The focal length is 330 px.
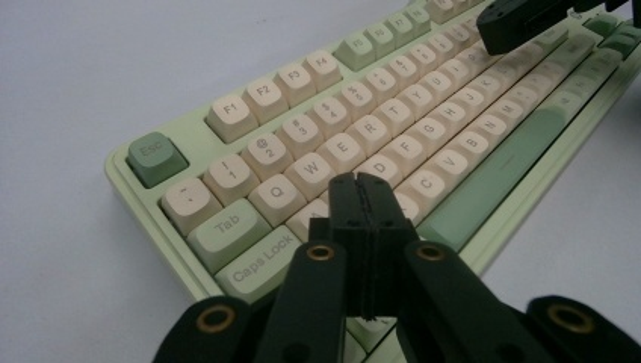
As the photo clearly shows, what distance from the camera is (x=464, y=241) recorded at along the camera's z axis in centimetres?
13.3

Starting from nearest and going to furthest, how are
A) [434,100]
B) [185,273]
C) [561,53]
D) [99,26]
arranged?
[185,273]
[434,100]
[561,53]
[99,26]

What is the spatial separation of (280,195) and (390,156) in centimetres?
5.5

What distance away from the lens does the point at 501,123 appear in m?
0.169

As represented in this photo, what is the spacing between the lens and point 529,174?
15.9 cm

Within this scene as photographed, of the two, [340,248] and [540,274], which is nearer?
[340,248]

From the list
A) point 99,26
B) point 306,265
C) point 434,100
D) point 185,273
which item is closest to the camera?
point 306,265

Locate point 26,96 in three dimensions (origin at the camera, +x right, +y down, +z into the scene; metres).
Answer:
(-0.179, -0.052, 0.198)

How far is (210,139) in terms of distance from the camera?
15.0cm

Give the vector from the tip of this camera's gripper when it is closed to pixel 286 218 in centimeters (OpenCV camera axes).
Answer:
(-2.3, 0.7, 1.9)

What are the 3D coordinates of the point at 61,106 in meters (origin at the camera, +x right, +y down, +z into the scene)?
(-0.156, -0.045, 0.196)

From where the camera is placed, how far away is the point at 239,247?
0.122 m

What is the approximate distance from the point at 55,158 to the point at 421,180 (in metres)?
0.188

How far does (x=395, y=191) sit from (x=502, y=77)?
112 millimetres

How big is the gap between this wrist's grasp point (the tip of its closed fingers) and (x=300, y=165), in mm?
37

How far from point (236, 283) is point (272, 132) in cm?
7.2

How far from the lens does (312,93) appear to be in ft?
0.560

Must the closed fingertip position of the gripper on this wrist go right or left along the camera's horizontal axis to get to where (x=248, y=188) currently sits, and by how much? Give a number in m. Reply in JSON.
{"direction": "left", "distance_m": 0.039}

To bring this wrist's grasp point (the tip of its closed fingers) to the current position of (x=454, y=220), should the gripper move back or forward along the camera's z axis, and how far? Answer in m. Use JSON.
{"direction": "forward", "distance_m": 0.022}

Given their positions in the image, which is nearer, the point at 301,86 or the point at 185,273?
the point at 185,273

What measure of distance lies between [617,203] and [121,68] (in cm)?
31.4

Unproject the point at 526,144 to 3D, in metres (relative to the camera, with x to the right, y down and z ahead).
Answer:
(0.103, -0.019, 0.164)

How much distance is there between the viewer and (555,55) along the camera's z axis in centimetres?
21.3

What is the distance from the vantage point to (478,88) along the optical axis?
0.606ft

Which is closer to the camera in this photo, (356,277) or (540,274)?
(356,277)

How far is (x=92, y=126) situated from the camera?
188 mm

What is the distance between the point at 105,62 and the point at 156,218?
6.21 inches
